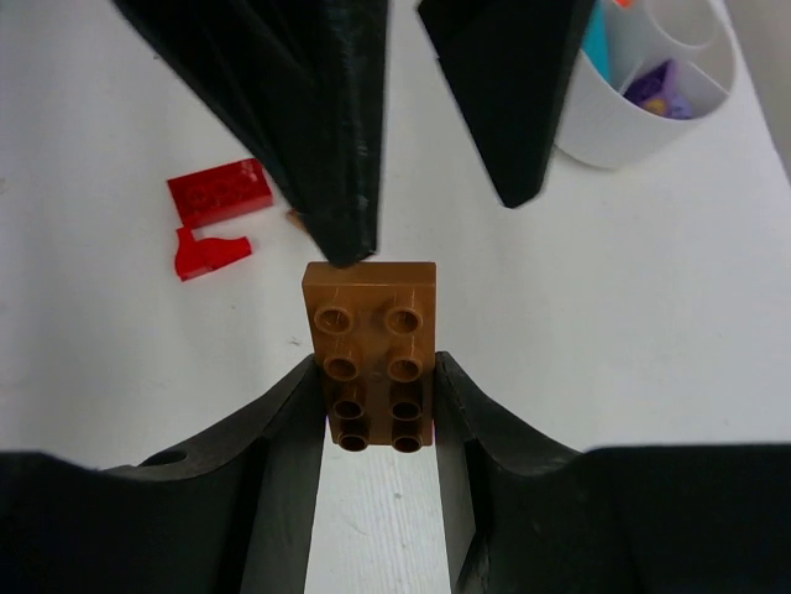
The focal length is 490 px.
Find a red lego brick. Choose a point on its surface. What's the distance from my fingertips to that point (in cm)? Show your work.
Where the fingertips would meet: at (380, 363), depth ≈ 14.9 cm
Red lego brick: at (224, 192), depth ≈ 33.6 cm
Forward = object depth − fingertip depth = 33.6 − 14.9 = 18.7 cm
Right of the fingertips ≈ -11.5 cm
Down from the fingertips ≈ -9.4 cm
Distance = √(forward² + right² + down²) = √(18.7² + (-11.5)² + (-9.4)²) = 23.9 cm
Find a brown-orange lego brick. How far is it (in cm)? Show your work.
Location: (372, 309)
Opposite edges: (315, 357), (434, 357)
Size in the image = 434 − 315 = 119 px
True size ≈ 3.1 cm
Depth = focal length × true size / size in the image = 490 × 3.1 / 119 = 12.8 cm
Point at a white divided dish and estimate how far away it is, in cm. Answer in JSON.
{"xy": [608, 133], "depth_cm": 37.2}
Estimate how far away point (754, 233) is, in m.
0.474
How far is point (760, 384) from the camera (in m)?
0.434
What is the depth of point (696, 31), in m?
0.361
